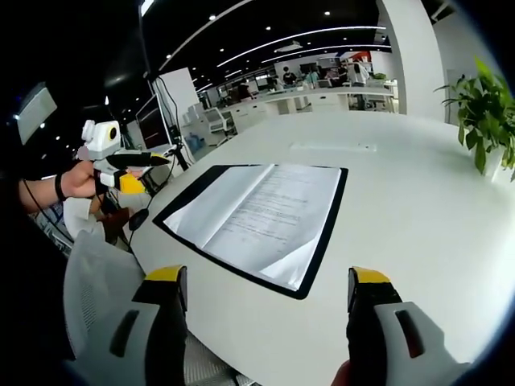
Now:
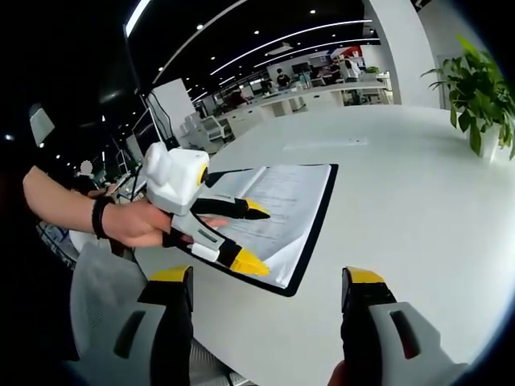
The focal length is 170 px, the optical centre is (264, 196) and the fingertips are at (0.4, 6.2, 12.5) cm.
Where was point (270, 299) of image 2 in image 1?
[280, 301]
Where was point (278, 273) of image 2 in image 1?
[290, 275]
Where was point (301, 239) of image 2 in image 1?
[313, 242]
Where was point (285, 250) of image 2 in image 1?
[297, 253]
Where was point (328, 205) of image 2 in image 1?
[339, 209]
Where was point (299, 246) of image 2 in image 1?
[311, 249]
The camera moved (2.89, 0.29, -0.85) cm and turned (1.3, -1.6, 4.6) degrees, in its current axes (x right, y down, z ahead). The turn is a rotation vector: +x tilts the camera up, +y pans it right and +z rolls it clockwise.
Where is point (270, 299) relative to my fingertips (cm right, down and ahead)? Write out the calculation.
In image 1: (280, 301)
Lens distortion: too large to triangulate
Depth ≈ 19.2 cm
Right of the camera ≈ 0.8 cm
Down from the camera ≈ 13.4 cm
Offset = (right, down, depth) − fingertips = (0.8, 13.4, 19.2) − (0.4, 6.2, 12.5) = (0.4, 7.2, 6.7) cm
Would the fingertips close on that exact spot? no
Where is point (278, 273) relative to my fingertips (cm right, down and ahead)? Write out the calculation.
In image 1: (290, 275)
Lens distortion: too large to triangulate
Depth ≈ 20.8 cm
Right of the camera ≈ 1.8 cm
Down from the camera ≈ 10.1 cm
Offset = (right, down, depth) − fingertips = (1.8, 10.1, 20.8) − (0.4, 6.2, 12.5) = (1.4, 3.9, 8.3) cm
Would the fingertips close on that exact spot? no
